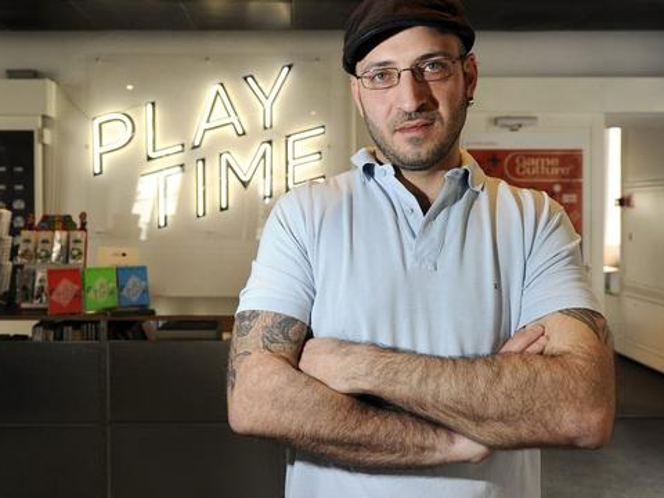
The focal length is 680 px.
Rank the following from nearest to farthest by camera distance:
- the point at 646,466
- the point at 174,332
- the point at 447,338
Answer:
1. the point at 447,338
2. the point at 174,332
3. the point at 646,466

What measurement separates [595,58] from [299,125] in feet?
8.07

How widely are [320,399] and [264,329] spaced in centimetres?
17

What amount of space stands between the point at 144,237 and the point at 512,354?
453 cm

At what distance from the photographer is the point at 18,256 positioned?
3593mm

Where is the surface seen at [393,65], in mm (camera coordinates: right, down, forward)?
(114, -340, 1275)

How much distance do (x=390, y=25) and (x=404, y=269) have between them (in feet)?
1.44

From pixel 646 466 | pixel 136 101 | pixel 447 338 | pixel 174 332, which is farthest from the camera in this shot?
pixel 136 101

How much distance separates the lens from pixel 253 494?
3.36m

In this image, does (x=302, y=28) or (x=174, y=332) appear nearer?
(x=174, y=332)

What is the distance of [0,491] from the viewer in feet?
11.0

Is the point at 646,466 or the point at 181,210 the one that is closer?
the point at 646,466

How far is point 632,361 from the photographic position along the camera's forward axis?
7401 millimetres

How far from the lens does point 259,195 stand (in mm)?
5359

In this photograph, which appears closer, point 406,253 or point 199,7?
point 406,253

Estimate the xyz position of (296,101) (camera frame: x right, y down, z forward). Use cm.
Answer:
(-28, -115, 532)

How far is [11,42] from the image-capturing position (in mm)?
5404

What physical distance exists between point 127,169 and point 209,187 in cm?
65

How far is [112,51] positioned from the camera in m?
5.40

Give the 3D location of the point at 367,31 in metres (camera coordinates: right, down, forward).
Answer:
(0.06, -0.40, 1.26)

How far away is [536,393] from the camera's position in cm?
116

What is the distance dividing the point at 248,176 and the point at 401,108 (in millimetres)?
4173

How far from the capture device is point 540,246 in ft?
4.22
